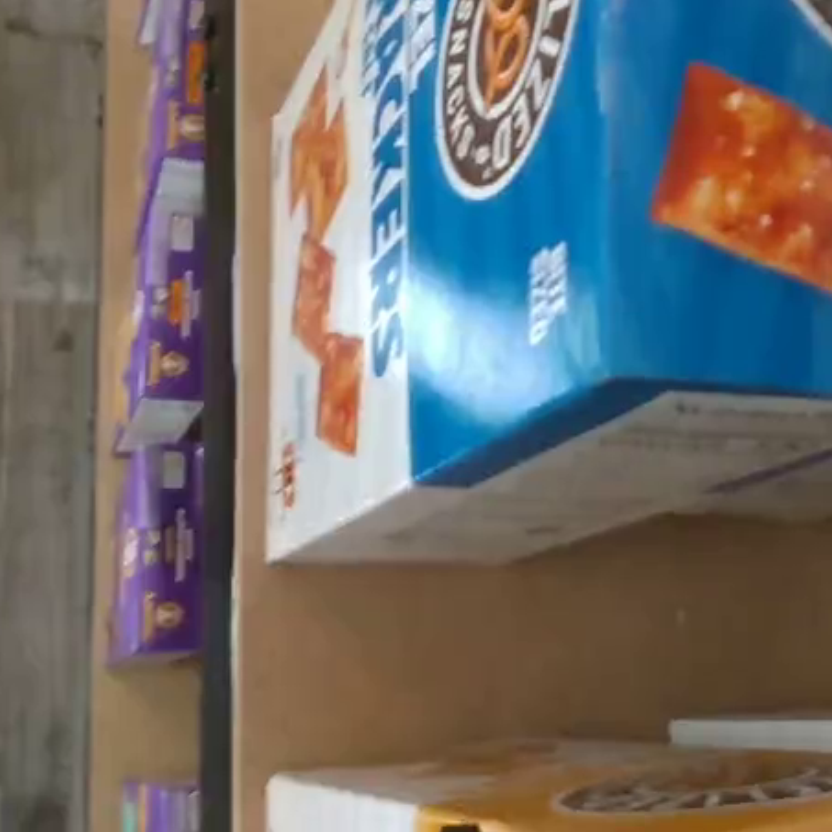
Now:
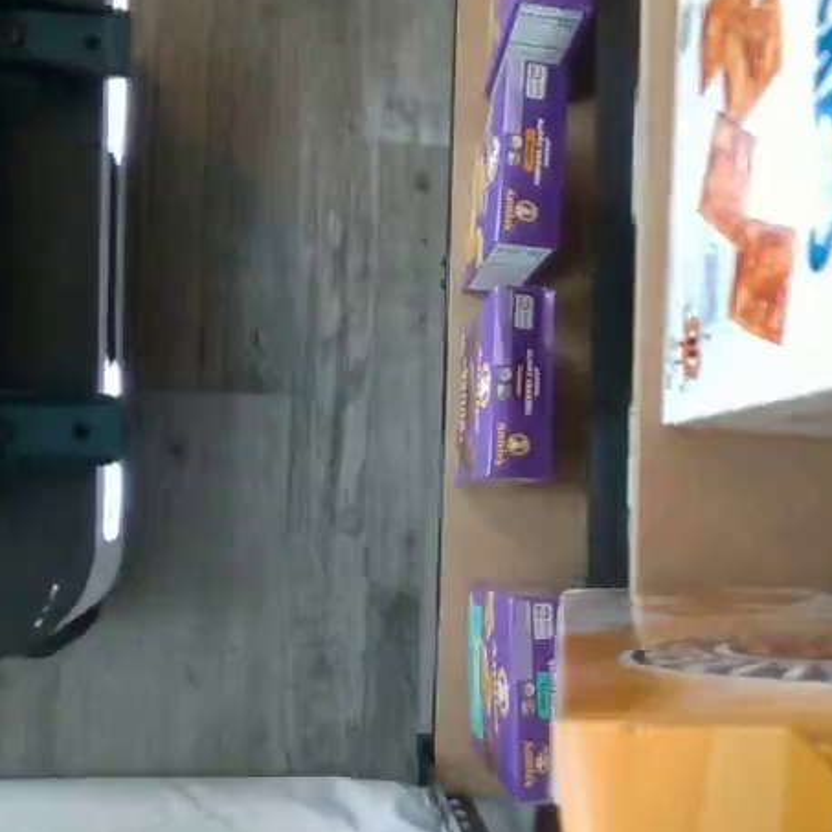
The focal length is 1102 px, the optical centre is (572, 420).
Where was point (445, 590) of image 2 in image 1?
[93, 791]
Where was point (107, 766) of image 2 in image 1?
out of view
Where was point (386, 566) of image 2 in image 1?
[25, 770]
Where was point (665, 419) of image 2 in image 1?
[269, 556]
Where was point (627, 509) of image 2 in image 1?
[231, 664]
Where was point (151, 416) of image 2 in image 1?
out of view
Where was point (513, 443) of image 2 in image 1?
[162, 614]
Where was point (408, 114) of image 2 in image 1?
[49, 271]
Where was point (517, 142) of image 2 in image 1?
[161, 294]
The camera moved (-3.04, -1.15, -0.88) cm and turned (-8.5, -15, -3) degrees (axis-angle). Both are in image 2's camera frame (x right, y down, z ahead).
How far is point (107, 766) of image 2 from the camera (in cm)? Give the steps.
Match in image 1: out of view, so can't triangulate
Depth by eye ≈ 97.5 cm
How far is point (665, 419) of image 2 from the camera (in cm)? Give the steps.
Match in image 1: (269, 556)
Lens distortion: small
Corrected for the turn = (269, 556) rotated by (8.5, 15, 3) degrees = (564, 381)
Parallax in x = 564 - 665 = -101 px
Pixels from centre = 564 - 572 = -8 px
Depth = (focal length · move right - pixels from centre · move ahead) / parallax = (1102 · (-3.04) - (-8) · (-0.88)) / (-101) = (-3350.08 - 7.04) / (-101) = -3357.12 / (-101) = 33.2 cm
